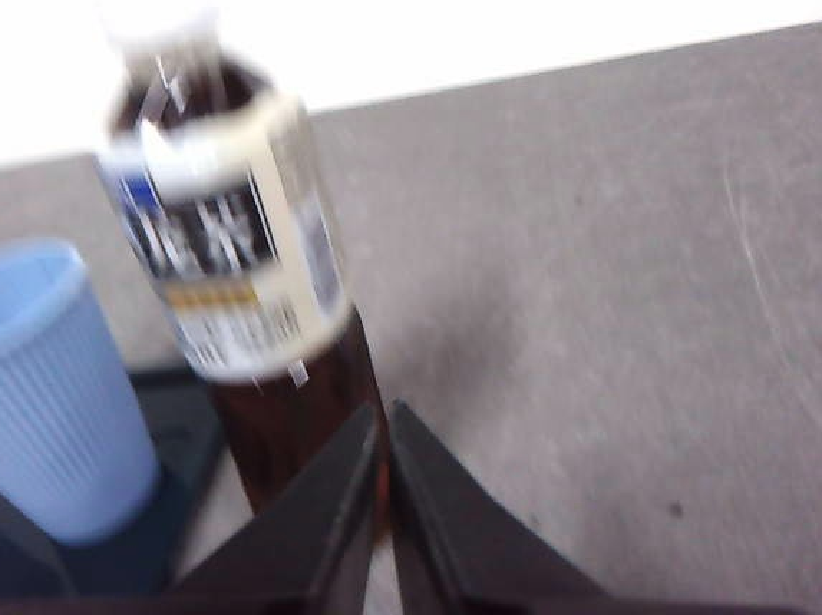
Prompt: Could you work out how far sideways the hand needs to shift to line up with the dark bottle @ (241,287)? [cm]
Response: 4.0cm left

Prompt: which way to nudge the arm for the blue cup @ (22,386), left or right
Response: left

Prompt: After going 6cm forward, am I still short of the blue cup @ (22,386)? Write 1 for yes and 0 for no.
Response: 1

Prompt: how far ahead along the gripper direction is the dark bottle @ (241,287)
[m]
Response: 0.068m

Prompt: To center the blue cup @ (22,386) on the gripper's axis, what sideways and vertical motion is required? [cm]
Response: 12.9cm left, 5.2cm down

